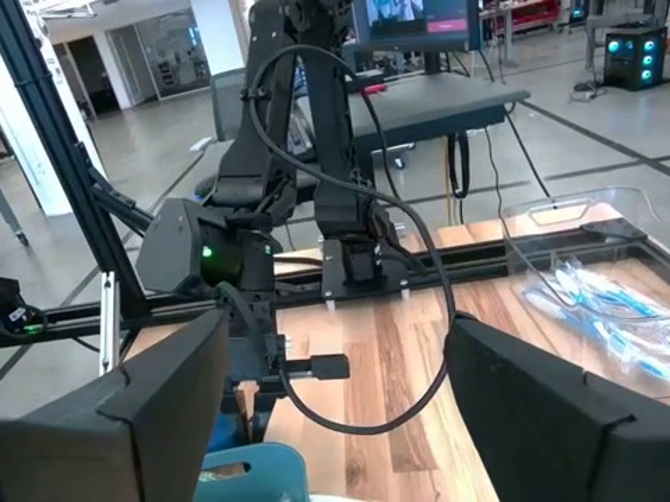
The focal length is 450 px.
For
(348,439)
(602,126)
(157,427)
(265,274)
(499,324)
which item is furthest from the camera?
(602,126)

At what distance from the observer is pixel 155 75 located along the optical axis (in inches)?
196.98

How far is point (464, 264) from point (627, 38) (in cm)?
453.6

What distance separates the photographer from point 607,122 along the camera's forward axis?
366.6cm

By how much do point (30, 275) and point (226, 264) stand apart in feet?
10.595

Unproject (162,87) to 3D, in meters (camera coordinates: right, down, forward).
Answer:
(-2.007, -1.906, 5.084)

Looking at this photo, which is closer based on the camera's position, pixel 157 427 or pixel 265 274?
pixel 157 427

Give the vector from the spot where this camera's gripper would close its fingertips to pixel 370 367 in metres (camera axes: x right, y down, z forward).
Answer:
(0.040, 0.119, 0.430)

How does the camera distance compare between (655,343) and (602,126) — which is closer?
(655,343)

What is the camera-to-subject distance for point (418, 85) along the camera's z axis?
1305 mm

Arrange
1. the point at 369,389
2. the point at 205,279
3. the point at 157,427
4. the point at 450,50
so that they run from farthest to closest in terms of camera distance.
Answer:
the point at 450,50
the point at 369,389
the point at 205,279
the point at 157,427

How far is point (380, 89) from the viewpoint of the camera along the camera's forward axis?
1.369 meters

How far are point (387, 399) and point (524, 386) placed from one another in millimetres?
438

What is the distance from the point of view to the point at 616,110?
3.860 m

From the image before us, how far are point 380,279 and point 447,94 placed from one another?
2.185 ft

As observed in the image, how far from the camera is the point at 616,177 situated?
2804 mm

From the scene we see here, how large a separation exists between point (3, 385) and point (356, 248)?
2.230 meters

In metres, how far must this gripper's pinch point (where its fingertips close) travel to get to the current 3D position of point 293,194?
0.326

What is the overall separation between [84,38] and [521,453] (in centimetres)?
587.9

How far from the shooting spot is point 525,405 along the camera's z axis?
7.7cm

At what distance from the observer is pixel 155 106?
204.83 inches

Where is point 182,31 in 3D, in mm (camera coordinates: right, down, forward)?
(-1691, -2426, 4842)

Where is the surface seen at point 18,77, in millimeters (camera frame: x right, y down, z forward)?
(-384, -212, 514)

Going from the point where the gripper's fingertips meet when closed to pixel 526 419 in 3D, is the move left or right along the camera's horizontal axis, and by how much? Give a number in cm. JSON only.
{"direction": "right", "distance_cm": 3.1}

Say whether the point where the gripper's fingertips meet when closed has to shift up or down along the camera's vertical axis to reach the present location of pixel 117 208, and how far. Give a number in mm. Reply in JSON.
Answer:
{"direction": "up", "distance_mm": 78}

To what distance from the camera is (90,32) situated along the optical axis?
4.618m

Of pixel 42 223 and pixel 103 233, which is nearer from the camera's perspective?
pixel 103 233
